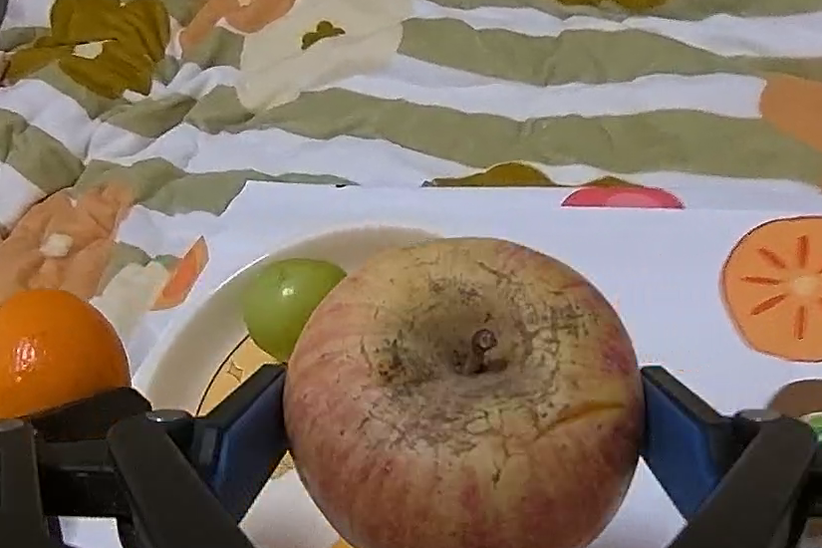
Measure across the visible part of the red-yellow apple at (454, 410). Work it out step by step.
Real size ≈ 5.9 cm
Opposite edges: (285, 410), (643, 410)
Size in the image = 643 − 285 = 358 px
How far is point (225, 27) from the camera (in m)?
1.035
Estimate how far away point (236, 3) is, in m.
1.084
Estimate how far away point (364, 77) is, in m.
0.870
